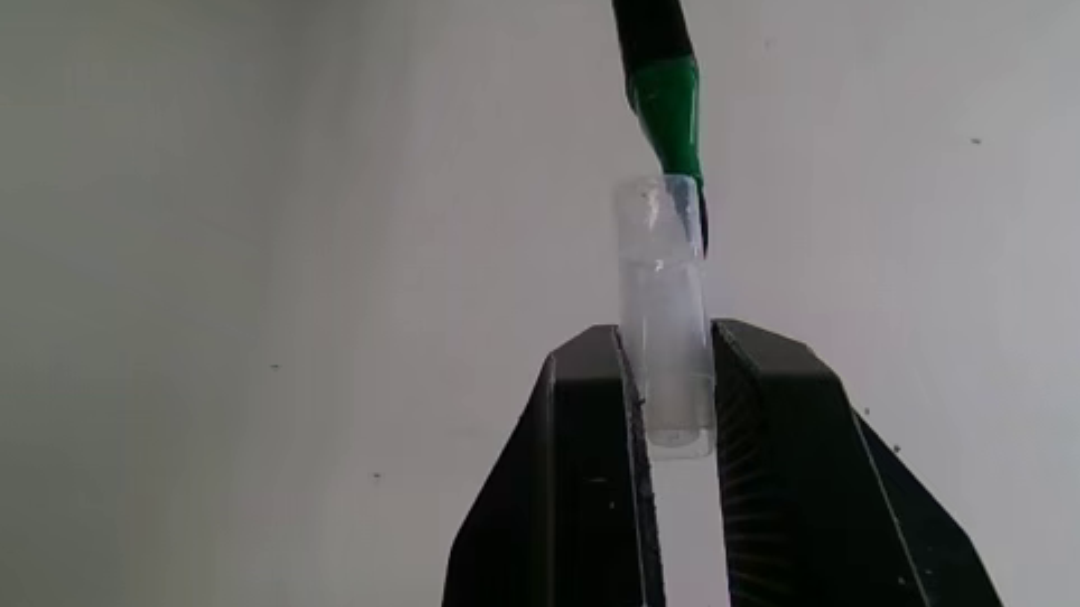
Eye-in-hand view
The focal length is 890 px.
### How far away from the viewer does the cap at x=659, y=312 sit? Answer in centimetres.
The cap at x=659, y=312 sits about 9.7 cm away.

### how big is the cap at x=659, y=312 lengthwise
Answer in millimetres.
Somewhere around 33 mm.

